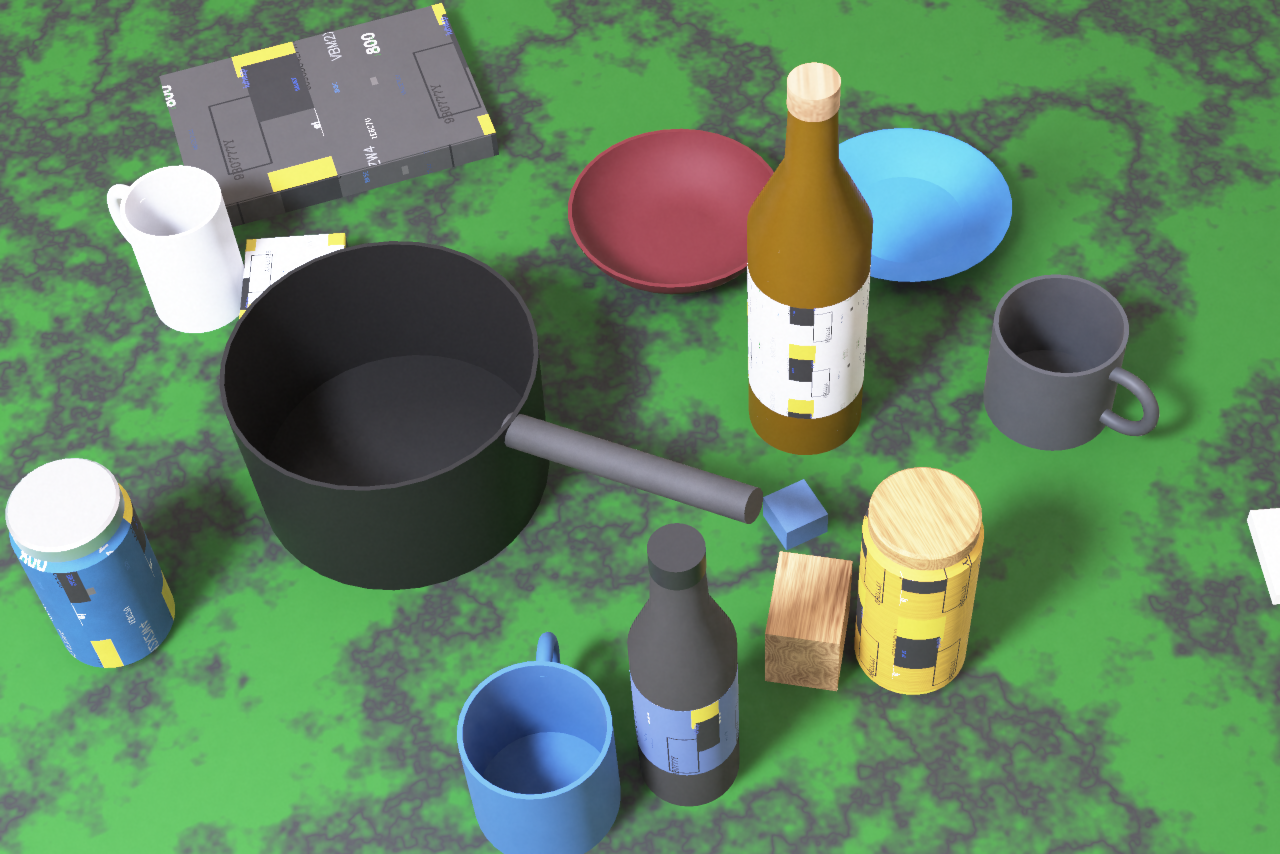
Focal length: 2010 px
dist the mug at (540, 753) to the jar at (917, 579)? Use a full sentence. The vector from the mug at (540, 753) to the jar at (917, 579) has a length of 0.26 m.
Figure out whether the book at (331, 114) or the block at (795, 514) is nearer the camera. Use a full sentence. In the depth comparison of the block at (795, 514) and the book at (331, 114), the closer one is the block.
Tell me the distance between the book at (331, 114) and the block at (795, 514). Use a full sentence. The vector from the book at (331, 114) to the block at (795, 514) has a length of 0.50 m.
How far from the camera would you say the mug at (540, 753) is? Use a full sentence. The mug at (540, 753) has a depth from the camera of 1.21 m.
